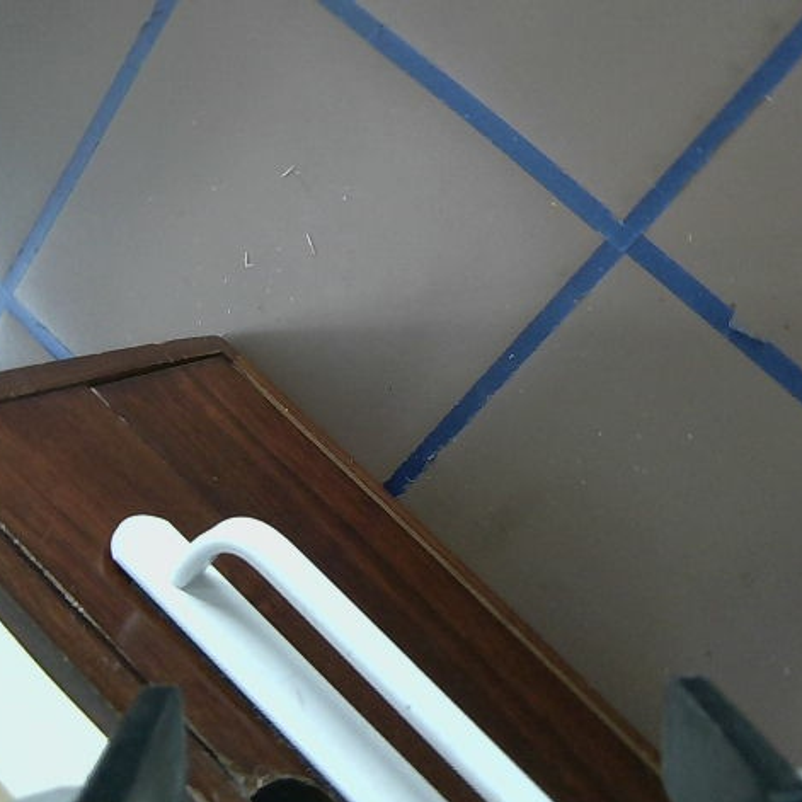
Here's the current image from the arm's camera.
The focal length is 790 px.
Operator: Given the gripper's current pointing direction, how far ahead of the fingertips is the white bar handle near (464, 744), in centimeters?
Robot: 5.0 cm.
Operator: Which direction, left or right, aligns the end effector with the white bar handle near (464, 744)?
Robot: That's right.
